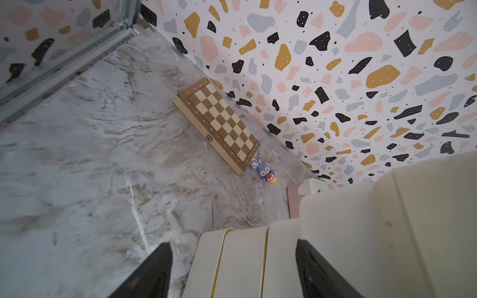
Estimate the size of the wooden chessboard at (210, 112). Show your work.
Actual size ~ 23.5 cm
Opposite edges: (188, 88), (251, 159)
Apparent size = sqrt((251 - 188)**2 + (159 - 88)**2) = 95 px
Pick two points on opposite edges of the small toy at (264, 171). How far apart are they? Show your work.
Actual size ~ 9.5 cm
Opposite edges: (252, 158), (275, 183)
Apparent size = sqrt((275 - 252)**2 + (183 - 158)**2) = 34 px
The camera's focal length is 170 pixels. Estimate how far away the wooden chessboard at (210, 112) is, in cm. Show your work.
Distance from the camera = focal length * actual size / apparent size = 170 * 23.5 / 95 = 42.1 cm
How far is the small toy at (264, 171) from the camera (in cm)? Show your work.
Distance from the camera = focal length * actual size / apparent size = 170 * 9.5 / 34 = 47.5 cm
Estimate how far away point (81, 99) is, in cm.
29.4
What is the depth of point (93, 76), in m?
0.318
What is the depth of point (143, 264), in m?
0.076
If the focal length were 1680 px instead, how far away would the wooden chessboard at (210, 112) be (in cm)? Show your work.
Distance from the camera = focal length * actual size / apparent size = 1680 * 23.5 / 95 = 415.6 cm
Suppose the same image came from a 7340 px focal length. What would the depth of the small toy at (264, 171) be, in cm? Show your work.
Distance from the camera = focal length * actual size / apparent size = 7340 * 9.5 / 34 = 2050.9 cm
